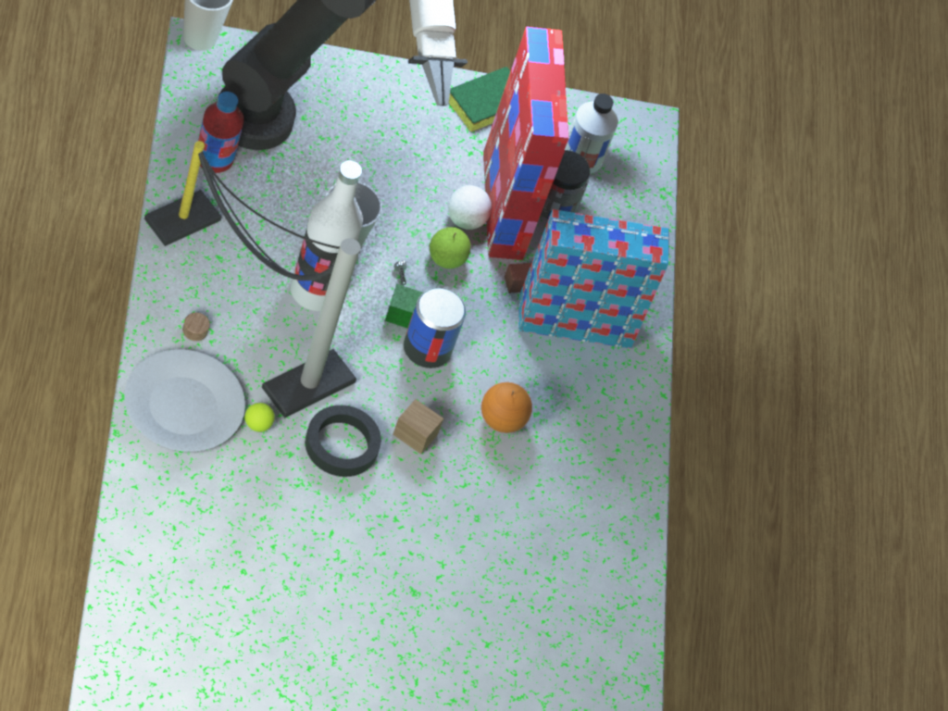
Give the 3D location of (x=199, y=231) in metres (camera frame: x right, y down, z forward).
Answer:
(-0.411, -0.185, 4.807)

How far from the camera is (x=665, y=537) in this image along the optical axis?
15.342 ft

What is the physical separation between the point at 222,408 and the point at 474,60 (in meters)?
1.525

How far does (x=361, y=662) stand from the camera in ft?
14.620

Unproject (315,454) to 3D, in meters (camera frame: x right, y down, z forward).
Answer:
(-0.228, 0.141, 4.604)

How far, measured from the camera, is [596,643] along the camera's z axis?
455.2 centimetres

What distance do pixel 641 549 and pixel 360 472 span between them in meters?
0.423

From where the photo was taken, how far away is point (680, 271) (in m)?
5.799

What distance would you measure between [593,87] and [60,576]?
1480 millimetres

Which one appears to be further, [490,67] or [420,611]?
[490,67]

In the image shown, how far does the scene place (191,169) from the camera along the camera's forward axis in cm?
470.0

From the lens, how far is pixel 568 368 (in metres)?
4.808

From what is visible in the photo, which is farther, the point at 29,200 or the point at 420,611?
the point at 29,200

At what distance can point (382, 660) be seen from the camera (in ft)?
14.649

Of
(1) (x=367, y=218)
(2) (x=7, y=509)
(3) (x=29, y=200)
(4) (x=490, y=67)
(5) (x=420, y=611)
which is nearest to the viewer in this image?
(5) (x=420, y=611)

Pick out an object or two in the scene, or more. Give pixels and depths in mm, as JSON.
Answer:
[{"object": "can", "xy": [434, 328], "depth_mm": 4667}]

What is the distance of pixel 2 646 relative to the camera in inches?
200.64

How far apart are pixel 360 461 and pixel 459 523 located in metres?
0.168
